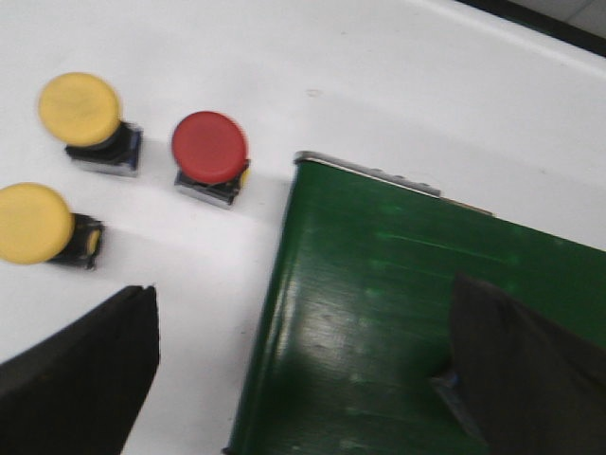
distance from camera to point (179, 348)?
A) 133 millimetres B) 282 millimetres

B

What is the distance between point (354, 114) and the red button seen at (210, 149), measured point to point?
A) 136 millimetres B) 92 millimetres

A

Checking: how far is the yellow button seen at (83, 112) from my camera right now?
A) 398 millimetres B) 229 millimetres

B

